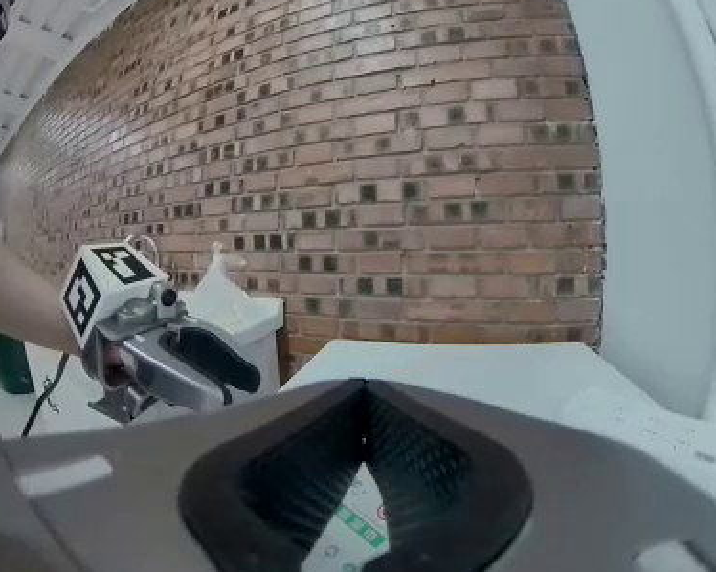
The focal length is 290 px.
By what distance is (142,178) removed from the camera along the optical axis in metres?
1.003

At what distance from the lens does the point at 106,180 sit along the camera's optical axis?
3.662 feet

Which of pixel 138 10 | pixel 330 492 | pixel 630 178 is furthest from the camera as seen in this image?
pixel 138 10

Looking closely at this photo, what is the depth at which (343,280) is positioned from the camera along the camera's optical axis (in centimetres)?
76.8

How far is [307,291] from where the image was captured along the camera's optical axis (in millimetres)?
812

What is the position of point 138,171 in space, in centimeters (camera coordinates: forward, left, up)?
(100.9, 95.0, 45.6)

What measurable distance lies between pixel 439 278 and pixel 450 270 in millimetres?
33

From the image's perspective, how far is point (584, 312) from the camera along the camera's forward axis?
22.92 inches

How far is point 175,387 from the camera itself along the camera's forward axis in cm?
20.2

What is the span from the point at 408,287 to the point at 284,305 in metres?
0.370

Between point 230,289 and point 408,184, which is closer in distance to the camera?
point 408,184

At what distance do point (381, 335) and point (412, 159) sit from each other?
0.457 m

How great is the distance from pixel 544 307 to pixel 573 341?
0.388 feet

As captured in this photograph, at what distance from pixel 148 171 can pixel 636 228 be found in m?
1.556

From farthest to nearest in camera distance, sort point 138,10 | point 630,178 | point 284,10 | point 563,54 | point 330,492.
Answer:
point 138,10 → point 284,10 → point 563,54 → point 630,178 → point 330,492

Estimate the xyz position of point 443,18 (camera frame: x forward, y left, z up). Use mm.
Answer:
(548, -225, 702)

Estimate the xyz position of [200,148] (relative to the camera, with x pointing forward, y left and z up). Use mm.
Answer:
(872, 564, 466)

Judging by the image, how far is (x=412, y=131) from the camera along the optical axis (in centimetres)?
63.9

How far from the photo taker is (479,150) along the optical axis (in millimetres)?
596

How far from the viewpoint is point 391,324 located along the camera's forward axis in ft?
2.447

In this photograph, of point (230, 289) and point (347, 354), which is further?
point (230, 289)

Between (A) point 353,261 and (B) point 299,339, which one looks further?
(B) point 299,339

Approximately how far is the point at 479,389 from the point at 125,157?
1.582 meters
